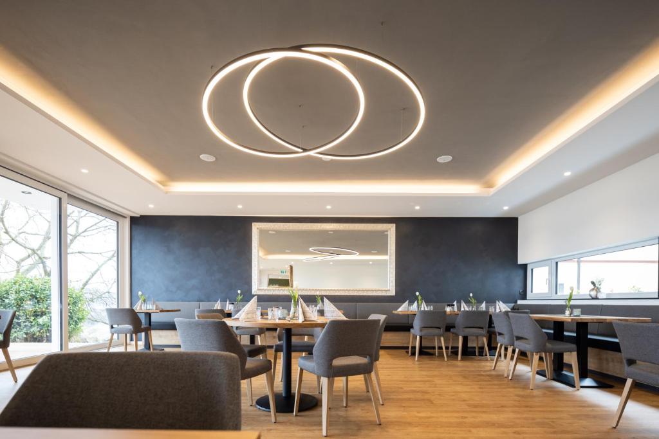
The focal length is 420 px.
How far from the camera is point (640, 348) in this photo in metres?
3.12

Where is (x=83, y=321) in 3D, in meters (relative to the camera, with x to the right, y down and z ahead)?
(-4.35, 1.81, 7.45)

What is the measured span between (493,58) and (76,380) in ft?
11.4

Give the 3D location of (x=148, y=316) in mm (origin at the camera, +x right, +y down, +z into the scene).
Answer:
(-3087, 1662, 7188)

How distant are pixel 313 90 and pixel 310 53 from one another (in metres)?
1.31

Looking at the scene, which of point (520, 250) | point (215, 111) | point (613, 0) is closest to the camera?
point (613, 0)

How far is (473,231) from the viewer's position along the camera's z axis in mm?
8977

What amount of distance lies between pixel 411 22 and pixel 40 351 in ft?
21.8

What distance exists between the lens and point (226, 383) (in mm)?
1014

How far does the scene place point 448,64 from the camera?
11.4ft

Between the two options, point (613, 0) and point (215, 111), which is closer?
point (613, 0)

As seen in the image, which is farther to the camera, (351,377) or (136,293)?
(136,293)

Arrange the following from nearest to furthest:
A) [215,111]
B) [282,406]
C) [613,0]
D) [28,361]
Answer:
[613,0]
[282,406]
[215,111]
[28,361]

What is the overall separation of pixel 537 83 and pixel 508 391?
123 inches

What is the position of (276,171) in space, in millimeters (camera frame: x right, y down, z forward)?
(-838, -752, 6633)

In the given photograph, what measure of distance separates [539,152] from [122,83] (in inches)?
193

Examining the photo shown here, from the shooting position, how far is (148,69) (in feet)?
11.7

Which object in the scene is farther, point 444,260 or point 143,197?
point 444,260

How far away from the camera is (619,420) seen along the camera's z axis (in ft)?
10.9

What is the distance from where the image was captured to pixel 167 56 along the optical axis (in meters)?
3.38

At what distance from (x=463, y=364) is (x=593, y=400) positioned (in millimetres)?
2264

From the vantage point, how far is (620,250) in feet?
19.8

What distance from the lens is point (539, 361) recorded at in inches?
248
